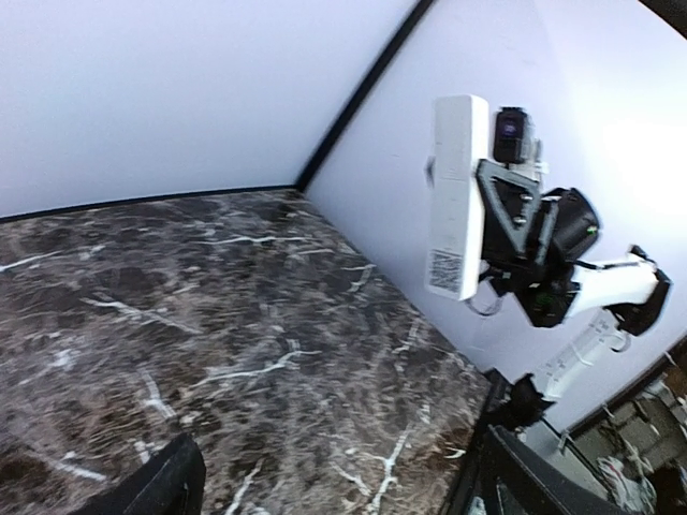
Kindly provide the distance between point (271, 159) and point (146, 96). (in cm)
40.7
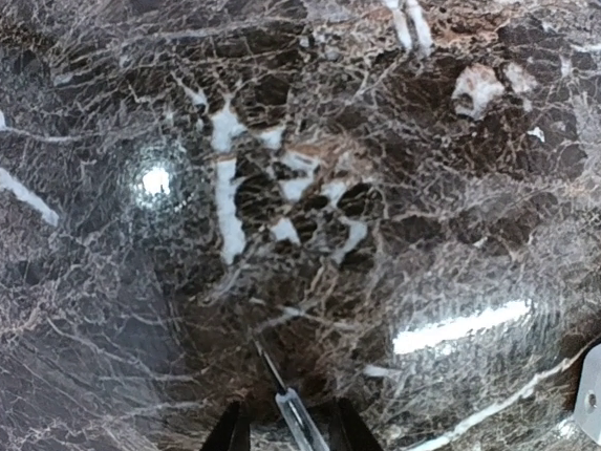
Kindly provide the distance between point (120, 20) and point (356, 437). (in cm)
12.1
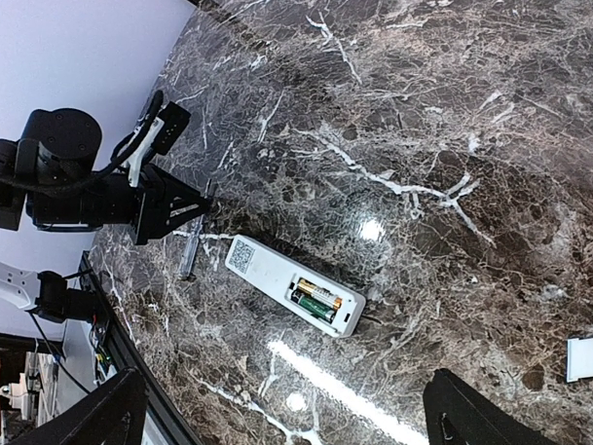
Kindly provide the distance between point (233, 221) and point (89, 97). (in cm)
55.9
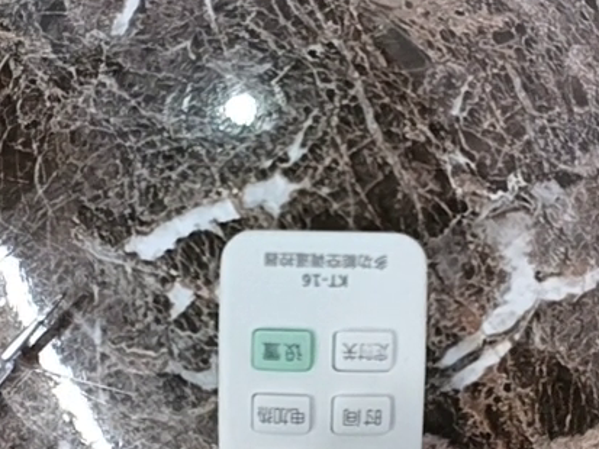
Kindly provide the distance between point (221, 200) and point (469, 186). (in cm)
5.3
